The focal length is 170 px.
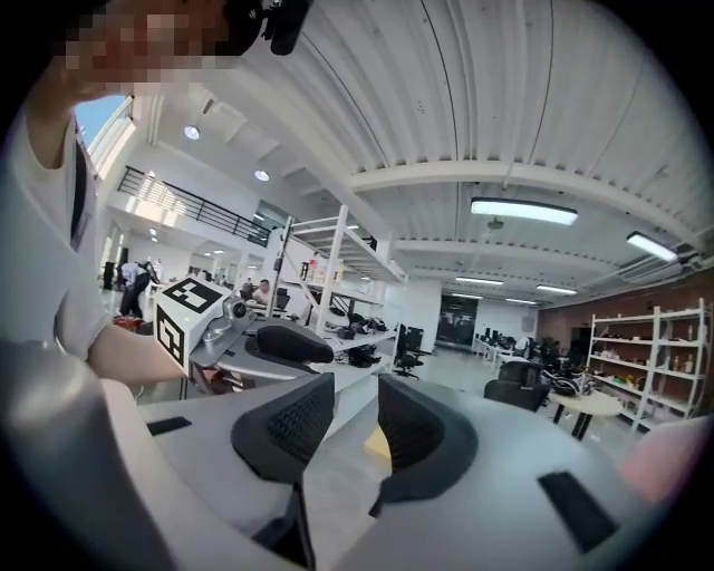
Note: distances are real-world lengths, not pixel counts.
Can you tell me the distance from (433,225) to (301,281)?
2386 mm

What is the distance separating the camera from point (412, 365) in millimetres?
3020

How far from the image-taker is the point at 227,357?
0.140m

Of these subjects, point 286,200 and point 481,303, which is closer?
point 481,303

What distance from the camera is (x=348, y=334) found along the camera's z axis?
58.54 inches

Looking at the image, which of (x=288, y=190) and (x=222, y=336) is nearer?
(x=222, y=336)

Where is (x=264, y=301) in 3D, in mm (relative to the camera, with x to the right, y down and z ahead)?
(-1655, 221, 2850)

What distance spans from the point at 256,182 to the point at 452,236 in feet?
21.921

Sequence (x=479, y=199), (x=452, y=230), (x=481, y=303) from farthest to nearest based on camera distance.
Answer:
1. (x=481, y=303)
2. (x=452, y=230)
3. (x=479, y=199)

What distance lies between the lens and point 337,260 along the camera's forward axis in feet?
3.713

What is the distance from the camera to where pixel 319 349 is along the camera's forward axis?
202mm

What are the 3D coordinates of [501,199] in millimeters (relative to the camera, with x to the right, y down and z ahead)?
(1384, -863, 1196)

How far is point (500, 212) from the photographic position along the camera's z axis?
1.308m

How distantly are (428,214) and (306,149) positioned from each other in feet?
6.122

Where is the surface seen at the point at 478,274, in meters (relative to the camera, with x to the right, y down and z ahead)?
(3.267, -0.393, 3.941)

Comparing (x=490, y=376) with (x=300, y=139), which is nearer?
(x=300, y=139)

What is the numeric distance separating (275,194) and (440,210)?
631.1 cm

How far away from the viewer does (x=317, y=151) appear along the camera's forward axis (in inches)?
52.05

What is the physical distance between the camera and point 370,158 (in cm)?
154.1

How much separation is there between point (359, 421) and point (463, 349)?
487.9cm

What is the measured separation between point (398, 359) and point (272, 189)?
23.551ft

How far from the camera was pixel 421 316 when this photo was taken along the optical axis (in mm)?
4998

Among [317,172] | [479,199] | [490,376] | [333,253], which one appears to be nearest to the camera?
[333,253]
